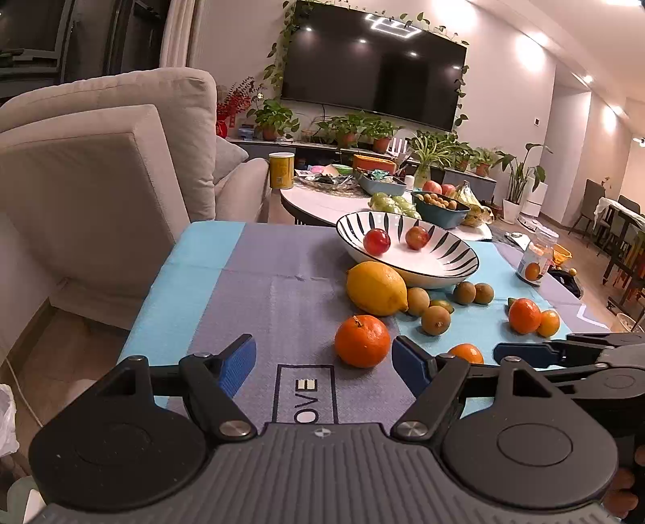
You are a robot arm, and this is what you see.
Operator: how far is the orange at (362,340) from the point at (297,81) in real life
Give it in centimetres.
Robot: 255.3cm.
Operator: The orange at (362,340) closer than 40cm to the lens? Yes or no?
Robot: Yes.
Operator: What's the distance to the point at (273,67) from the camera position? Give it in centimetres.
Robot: 206.1cm.
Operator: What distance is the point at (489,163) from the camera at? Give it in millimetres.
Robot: 2703mm.
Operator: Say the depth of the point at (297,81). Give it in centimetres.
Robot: 216.1cm.
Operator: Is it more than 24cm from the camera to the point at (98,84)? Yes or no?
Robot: Yes.
